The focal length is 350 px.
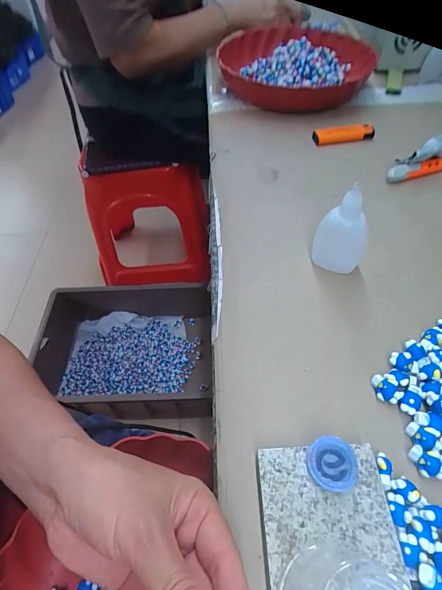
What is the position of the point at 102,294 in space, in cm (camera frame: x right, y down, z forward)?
(-35.9, -0.1, 104.4)

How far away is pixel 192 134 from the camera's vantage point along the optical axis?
0.769 meters

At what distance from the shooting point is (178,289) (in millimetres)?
1015

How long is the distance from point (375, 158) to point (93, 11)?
1.740ft

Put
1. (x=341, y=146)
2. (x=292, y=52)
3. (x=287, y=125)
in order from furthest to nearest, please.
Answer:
(x=292, y=52)
(x=287, y=125)
(x=341, y=146)

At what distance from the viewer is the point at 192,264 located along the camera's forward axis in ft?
3.569

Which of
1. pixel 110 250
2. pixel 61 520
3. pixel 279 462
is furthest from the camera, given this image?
pixel 110 250

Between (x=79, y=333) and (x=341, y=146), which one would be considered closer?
(x=341, y=146)

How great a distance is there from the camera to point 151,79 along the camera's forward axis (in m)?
0.695

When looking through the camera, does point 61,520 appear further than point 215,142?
No

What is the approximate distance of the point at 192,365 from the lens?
104.3cm

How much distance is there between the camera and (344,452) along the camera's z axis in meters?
0.221

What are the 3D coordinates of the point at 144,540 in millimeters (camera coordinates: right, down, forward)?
(-36, 115, 161)

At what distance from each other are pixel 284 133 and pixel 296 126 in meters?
0.033

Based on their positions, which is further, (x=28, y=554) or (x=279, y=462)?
(x=28, y=554)

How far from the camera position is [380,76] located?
1.965 ft

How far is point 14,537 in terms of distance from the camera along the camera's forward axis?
280 mm

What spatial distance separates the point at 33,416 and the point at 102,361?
0.839 m

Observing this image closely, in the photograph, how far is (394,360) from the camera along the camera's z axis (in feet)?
0.889

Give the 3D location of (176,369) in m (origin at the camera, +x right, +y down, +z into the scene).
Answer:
(-0.134, 0.222, 1.035)

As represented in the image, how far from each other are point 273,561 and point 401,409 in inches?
5.30

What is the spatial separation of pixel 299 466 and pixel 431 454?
0.291 ft

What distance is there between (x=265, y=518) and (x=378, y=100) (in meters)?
0.633
